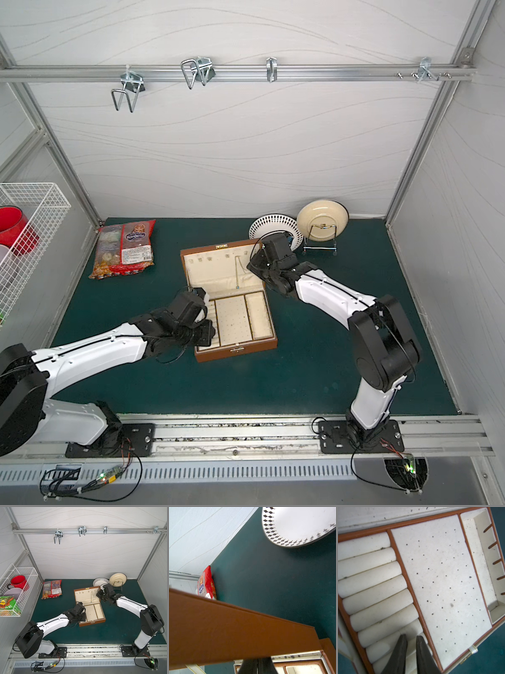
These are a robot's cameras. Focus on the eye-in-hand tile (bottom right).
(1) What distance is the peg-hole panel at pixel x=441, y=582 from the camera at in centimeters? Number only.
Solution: 10.5
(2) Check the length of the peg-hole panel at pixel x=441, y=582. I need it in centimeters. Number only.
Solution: 14.5
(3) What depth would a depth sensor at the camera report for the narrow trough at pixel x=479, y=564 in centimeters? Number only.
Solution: 14.6
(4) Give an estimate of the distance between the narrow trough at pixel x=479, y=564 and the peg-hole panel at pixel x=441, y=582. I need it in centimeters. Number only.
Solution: 8.8
